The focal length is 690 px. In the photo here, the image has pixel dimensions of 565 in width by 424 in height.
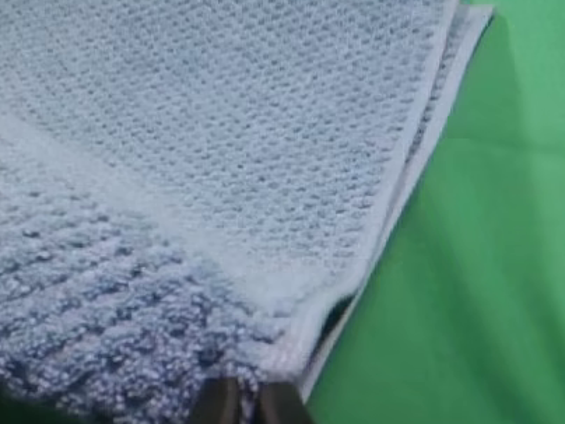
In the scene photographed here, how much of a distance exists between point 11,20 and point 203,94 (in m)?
0.131

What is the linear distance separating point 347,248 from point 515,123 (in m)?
0.113

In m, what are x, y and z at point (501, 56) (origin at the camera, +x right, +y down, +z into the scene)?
(0.112, -0.080, 0.366)

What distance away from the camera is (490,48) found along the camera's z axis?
1.210 feet

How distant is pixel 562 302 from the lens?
0.310m

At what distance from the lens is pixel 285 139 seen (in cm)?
34.3

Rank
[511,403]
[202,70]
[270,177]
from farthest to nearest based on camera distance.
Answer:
[202,70] > [270,177] > [511,403]

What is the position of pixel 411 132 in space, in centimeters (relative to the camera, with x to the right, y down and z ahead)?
(6.3, -3.9, 34.3)

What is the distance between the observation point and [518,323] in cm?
30.8

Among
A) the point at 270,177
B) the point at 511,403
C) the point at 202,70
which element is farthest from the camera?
the point at 202,70

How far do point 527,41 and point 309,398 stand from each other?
21.5 cm

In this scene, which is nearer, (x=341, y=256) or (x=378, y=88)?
(x=341, y=256)

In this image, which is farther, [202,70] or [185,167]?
[202,70]

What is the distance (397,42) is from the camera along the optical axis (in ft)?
1.218

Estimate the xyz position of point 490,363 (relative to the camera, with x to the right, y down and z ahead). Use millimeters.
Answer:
(89, 65, 302)

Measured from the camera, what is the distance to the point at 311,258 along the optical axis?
29.8 centimetres

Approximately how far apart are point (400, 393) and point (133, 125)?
184 millimetres

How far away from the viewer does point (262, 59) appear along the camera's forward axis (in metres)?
0.372

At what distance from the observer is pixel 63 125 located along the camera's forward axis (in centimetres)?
35.3

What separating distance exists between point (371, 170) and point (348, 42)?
82 millimetres

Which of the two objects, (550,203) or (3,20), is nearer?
(550,203)

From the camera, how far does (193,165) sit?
334mm

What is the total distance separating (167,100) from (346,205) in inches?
4.44
